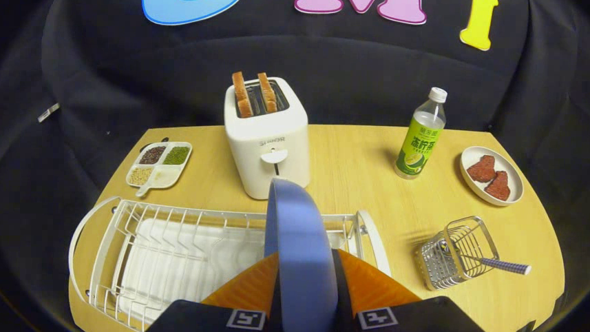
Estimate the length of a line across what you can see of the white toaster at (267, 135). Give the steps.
Real span ≈ 11.9 cm
Edge pixels: (230, 147), (307, 124)
Span in the image = √((307 - 230)² + (147 - 124)²) = 80 px
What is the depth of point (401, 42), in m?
0.486
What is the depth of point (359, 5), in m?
0.402
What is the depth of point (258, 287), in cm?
9.0
